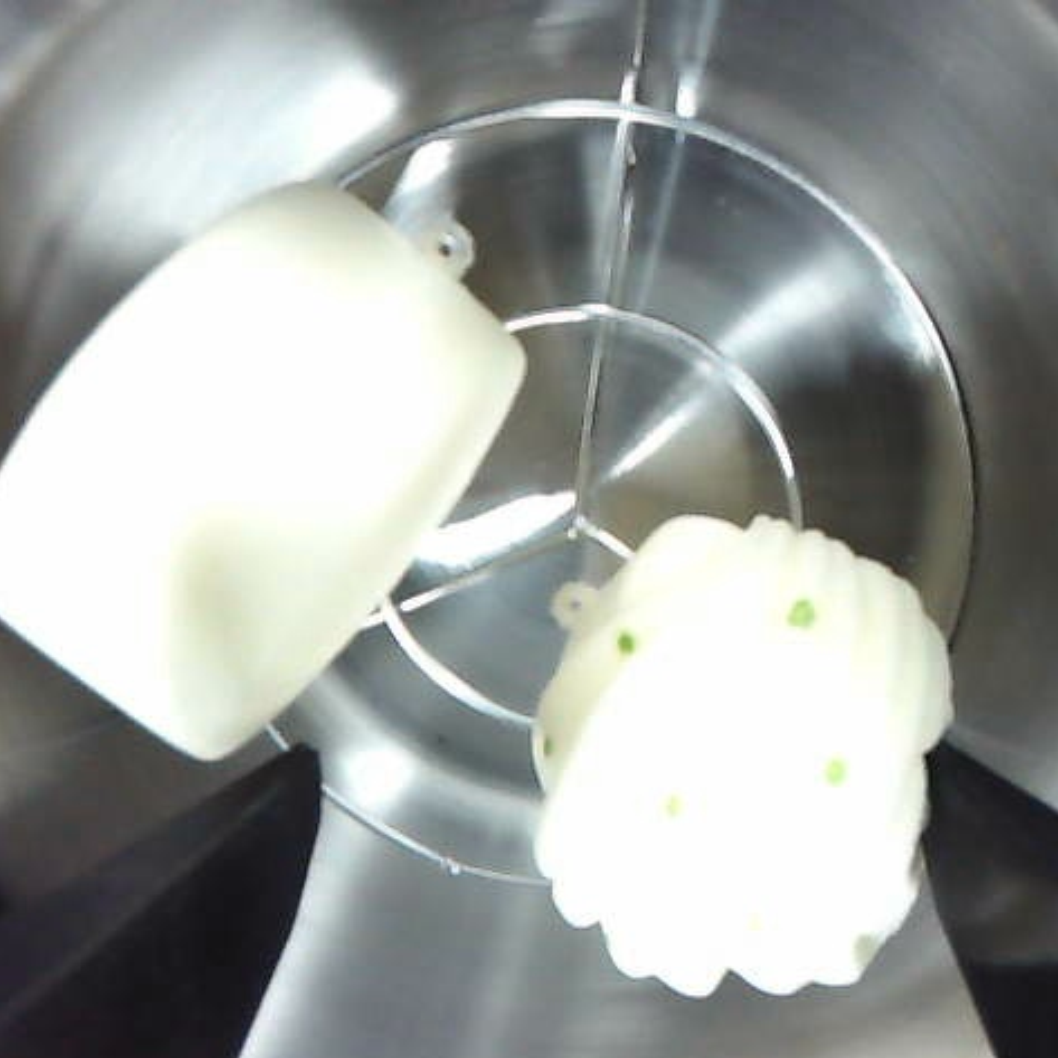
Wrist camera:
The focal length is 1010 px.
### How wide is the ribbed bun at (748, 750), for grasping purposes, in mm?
I'd put it at 46 mm.

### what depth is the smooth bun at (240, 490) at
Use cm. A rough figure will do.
Close to 10 cm.

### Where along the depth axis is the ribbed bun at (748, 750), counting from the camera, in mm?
109 mm.

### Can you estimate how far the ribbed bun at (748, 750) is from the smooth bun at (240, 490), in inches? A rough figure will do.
It comes to 2 in.

